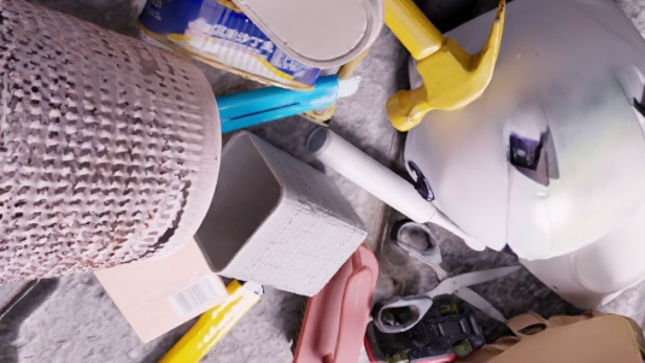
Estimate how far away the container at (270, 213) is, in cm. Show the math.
Endpoints: (220, 156), (366, 238)
True size ≈ 13.5 cm
Apparent size = √((366 - 220)² + (238 - 156)²) = 167 px
Focal length ≈ 1110 px
Distance from the camera = focal length × true size / apparent size = 1110 × 13.5 / 167 = 89.7 cm
